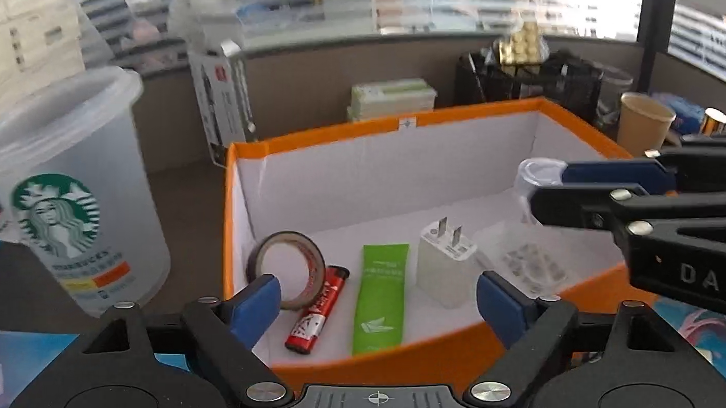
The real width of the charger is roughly 0.044 meters.
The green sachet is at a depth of 0.261 meters.
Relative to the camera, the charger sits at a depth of 0.253 meters.
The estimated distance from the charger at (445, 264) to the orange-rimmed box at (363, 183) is 0.112 meters.
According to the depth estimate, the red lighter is 0.249 meters from the camera.
